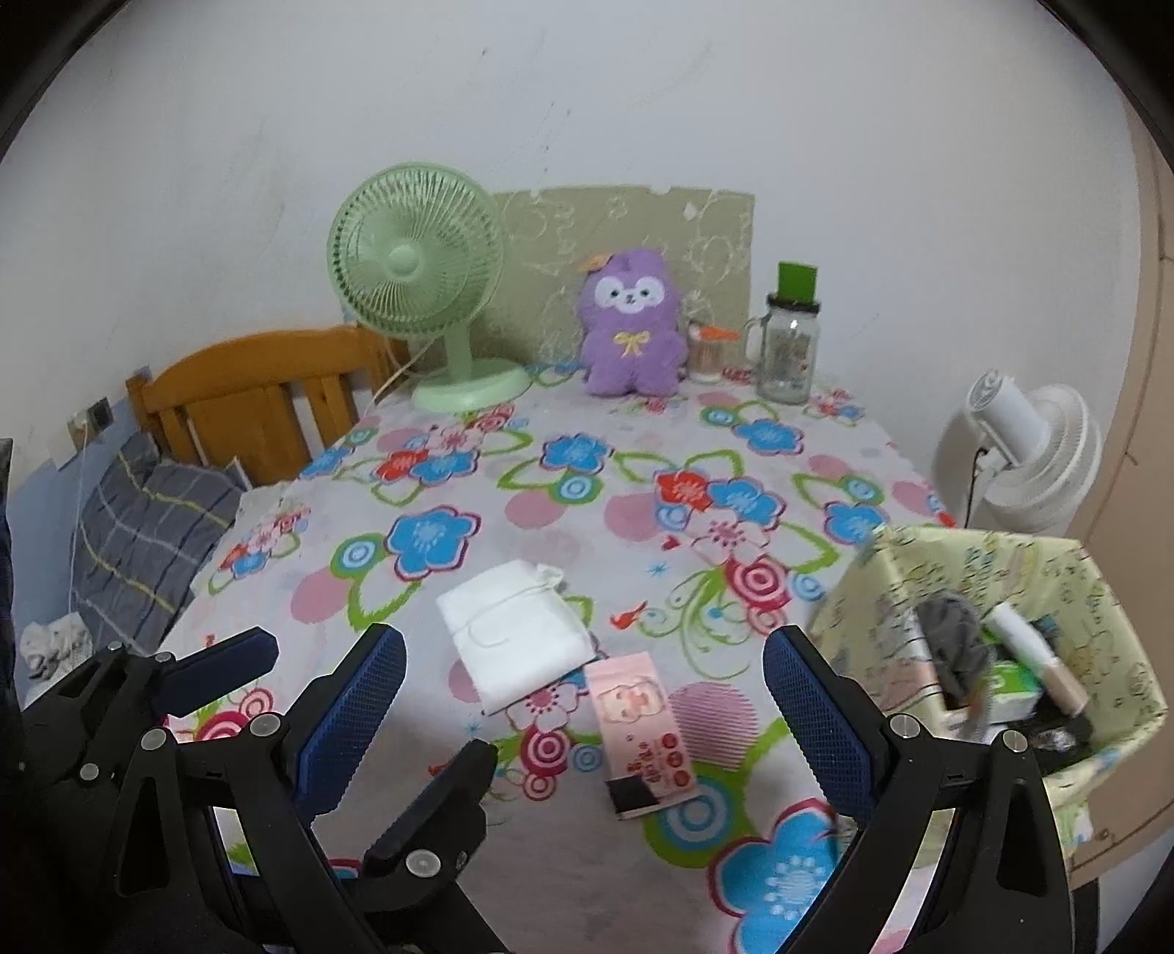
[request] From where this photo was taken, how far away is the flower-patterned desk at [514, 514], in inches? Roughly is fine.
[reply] 15
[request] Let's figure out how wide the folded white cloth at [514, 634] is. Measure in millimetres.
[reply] 72
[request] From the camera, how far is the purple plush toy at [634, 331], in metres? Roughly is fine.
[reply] 0.54
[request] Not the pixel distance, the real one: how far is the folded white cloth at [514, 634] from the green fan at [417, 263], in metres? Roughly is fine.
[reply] 0.39
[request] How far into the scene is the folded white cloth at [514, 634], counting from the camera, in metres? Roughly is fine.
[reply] 0.25
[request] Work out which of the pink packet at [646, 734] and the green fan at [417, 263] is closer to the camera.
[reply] pink packet
